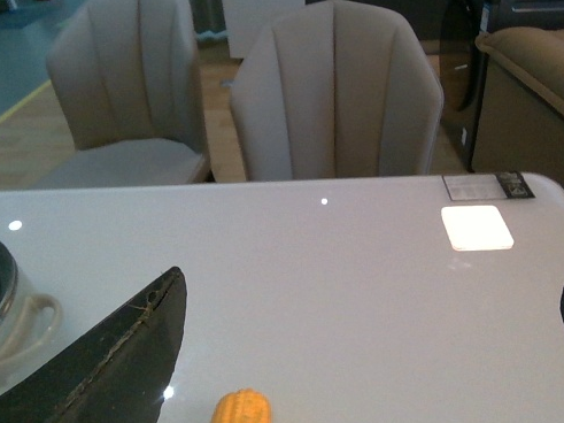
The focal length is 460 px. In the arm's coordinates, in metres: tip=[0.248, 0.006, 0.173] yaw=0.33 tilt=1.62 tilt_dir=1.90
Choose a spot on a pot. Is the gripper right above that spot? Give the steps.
Pot: pixel (15, 322)
Where the gripper would land: below the picture
Error right in the picture: about -0.278 m
Error up in the picture: about 0.199 m
Picture right, in the arm's axes = (cos(yaw), sin(yaw)) = (cos(0.33), sin(0.33)) = (0.946, 0.324)
Picture up, in the arm's axes = (-sin(yaw), cos(yaw)) = (-0.324, 0.946)
Move = error right * picture right + error up * picture up = -0.278 * (0.946, 0.324) + 0.199 * (-0.324, 0.946) = (-0.327, 0.098) m
New position = tip + move = (0.248, 0.006) + (-0.327, 0.098) = (-0.079, 0.104) m
Length of the move = sqrt((-0.327)^2 + 0.098^2) = 0.341 m
Lined up (within 0.02 m)? 0.341 >= 0.02, so no
